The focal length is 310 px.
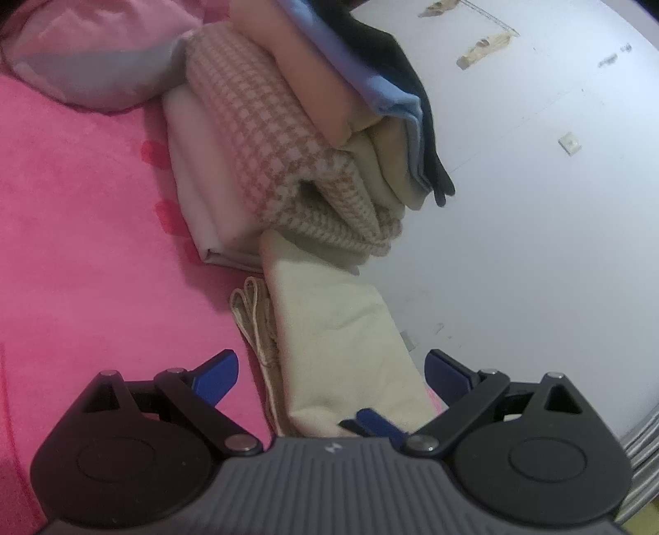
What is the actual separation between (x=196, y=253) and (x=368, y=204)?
0.479ft

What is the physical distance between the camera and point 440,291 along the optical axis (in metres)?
1.08

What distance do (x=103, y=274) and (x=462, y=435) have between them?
178mm

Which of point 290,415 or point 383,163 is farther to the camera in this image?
point 383,163

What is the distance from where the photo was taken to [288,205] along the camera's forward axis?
0.21 m

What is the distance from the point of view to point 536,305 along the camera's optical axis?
932 mm

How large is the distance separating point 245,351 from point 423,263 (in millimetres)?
996

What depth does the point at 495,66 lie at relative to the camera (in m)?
0.98

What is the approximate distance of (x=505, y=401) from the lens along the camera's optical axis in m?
0.08

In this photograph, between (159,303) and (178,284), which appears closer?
(159,303)

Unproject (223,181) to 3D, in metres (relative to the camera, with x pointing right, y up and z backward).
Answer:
(-0.082, 0.076, -0.214)

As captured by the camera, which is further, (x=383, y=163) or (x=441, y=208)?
(x=441, y=208)

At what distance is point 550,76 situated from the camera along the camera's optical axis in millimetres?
873

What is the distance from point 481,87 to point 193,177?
1317mm

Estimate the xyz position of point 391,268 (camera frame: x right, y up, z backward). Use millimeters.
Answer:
(224, 48, -1156)

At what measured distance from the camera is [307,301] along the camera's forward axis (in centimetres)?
21.7

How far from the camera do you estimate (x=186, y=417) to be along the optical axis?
67 millimetres

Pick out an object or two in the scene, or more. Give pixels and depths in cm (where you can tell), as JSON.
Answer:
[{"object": "pink bed", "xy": [82, 247], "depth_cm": 13.0}, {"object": "pale pink pillow", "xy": [90, 57]}, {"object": "folded cream garment", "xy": [342, 341]}, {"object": "white wall", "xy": [535, 205], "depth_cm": 93.5}]
